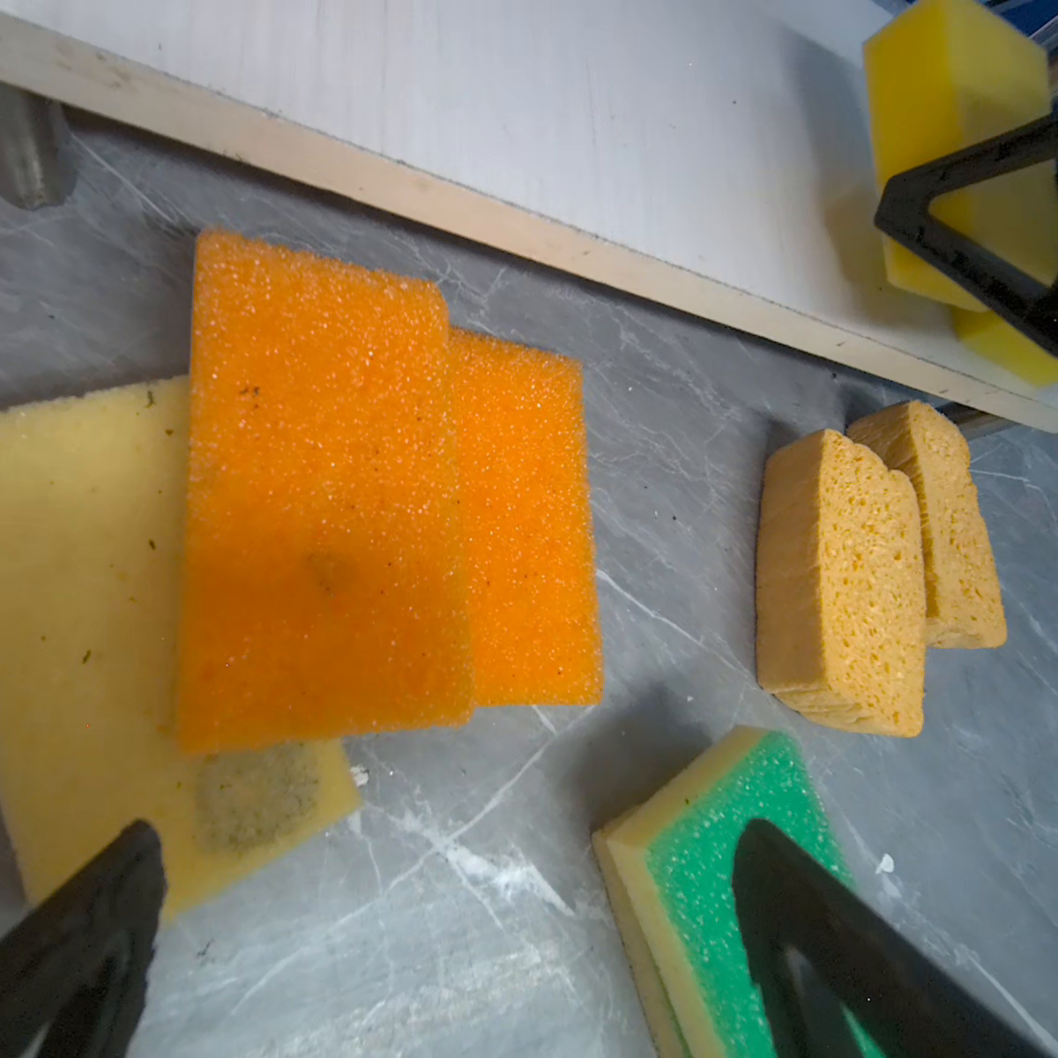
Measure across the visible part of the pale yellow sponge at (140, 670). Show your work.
Actual span ~ 11.4 cm
Endpoints: (59, 398), (208, 899)
Span in pixels = sqrt((208 - 59)**2 + (899 - 398)**2) = 523 px
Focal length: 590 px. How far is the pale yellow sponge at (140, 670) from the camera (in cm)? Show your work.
Distance from the camera = focal length * actual span / span in pixels = 590 * 11.4 / 523 = 12.9 cm
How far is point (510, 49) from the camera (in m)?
0.17
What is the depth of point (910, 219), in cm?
19.7
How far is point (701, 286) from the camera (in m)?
0.20
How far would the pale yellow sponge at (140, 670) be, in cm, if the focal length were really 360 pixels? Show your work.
Distance from the camera = focal length * actual span / span in pixels = 360 * 11.4 / 523 = 7.8 cm
